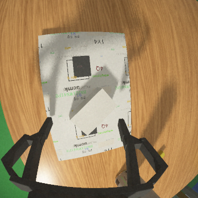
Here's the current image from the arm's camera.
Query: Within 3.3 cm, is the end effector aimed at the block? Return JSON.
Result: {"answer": true}
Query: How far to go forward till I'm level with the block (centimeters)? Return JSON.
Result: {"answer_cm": 0.6}
